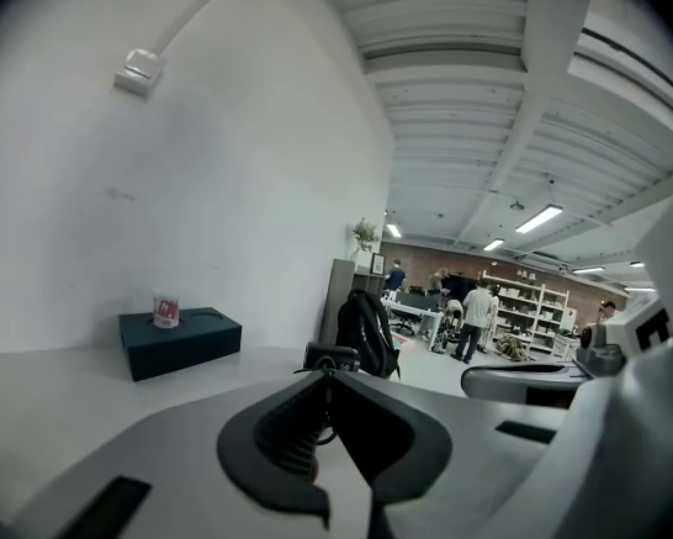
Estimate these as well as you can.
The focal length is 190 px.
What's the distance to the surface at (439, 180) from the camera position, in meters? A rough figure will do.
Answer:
2.65 meters, roughly.
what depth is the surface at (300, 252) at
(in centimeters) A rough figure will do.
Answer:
About 79 centimeters.
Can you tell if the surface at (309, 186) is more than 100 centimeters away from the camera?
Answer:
no
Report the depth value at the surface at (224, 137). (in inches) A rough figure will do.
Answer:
The surface at (224, 137) sits about 16 inches away.
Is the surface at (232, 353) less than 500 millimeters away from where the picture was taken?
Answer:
yes
